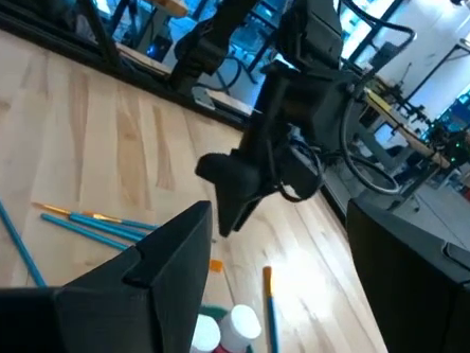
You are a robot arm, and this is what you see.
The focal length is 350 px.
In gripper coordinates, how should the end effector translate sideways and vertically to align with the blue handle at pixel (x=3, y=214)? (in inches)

left by 9.4 inches, down by 4.0 inches

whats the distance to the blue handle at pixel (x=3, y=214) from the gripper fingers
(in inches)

12.4 inches

